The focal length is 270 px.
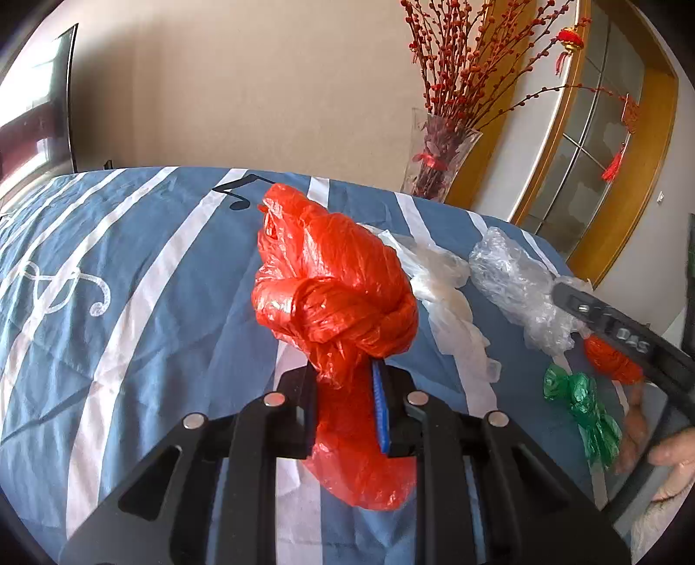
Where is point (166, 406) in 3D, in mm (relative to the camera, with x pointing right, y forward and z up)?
(-104, 118, -71)

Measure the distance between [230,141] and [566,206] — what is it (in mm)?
1654

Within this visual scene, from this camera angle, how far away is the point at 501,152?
67.5cm

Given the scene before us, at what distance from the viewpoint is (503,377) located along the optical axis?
7.06 inches

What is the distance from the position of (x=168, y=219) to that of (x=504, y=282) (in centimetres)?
35.7

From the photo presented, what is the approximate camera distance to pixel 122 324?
0.144 meters

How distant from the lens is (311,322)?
3.65 inches

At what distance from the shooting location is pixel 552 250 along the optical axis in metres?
0.411

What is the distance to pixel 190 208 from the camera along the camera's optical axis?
26.6 centimetres

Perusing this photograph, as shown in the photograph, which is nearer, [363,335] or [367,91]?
[363,335]

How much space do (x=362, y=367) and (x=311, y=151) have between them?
73.2cm

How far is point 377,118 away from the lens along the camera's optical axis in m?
0.630

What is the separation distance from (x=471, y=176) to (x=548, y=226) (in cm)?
90.4

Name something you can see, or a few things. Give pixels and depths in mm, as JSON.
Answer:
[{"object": "blue cloth", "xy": [143, 269], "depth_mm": 186}, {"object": "knotted red bag", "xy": [335, 300], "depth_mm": 93}]

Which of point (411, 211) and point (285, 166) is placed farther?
point (285, 166)

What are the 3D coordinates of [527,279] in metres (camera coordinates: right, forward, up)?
(0.171, 0.208, 0.004)

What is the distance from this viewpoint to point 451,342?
0.190m

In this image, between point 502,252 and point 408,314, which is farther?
point 502,252
